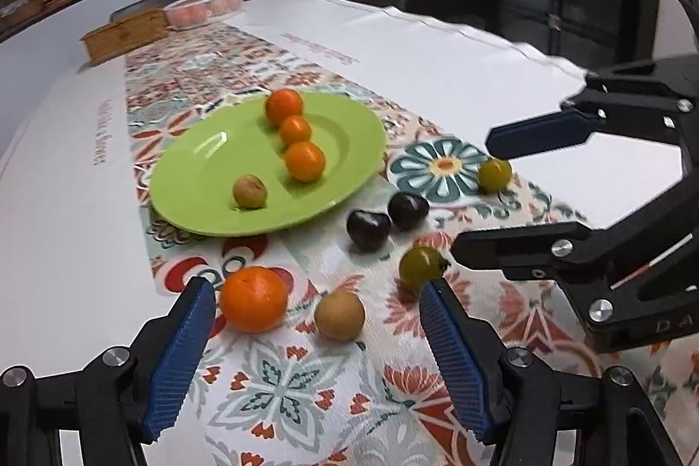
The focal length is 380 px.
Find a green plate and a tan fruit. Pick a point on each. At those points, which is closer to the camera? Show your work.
Green plate: pixel (224, 162), depth ≈ 35.7 cm
Tan fruit: pixel (339, 313), depth ≈ 19.1 cm
Depths: 19.1 < 35.7
Closer to the camera: tan fruit
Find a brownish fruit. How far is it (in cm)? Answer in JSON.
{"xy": [249, 190], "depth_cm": 28.3}
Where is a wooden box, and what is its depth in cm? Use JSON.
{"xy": [125, 38], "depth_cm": 94.1}
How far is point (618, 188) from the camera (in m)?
0.249
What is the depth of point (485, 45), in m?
0.536
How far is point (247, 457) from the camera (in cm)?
15.2
